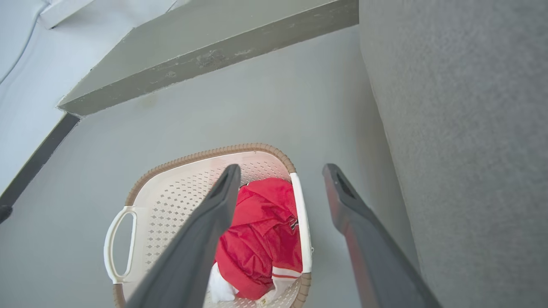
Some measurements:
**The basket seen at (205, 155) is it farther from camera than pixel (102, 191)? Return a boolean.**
false

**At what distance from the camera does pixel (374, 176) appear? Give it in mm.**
346 millimeters

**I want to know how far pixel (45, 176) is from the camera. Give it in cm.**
68.4 centimeters

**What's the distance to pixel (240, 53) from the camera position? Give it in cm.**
54.8 centimeters

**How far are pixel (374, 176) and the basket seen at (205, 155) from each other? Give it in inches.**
10.8 inches

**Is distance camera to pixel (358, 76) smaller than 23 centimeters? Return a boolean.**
false

